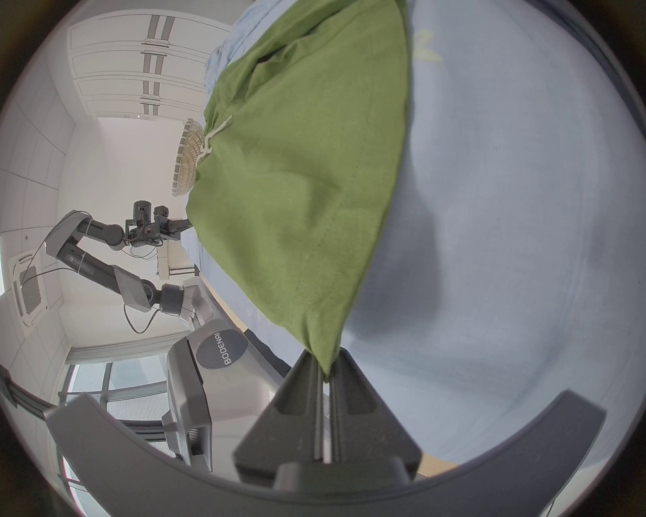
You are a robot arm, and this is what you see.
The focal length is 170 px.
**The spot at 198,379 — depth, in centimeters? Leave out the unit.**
16.9

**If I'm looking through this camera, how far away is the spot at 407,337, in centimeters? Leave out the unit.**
8.4

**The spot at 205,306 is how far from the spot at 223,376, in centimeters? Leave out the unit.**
21.7

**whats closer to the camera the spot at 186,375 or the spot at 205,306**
spot at 186,375

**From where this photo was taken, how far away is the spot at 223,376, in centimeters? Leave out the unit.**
17.8

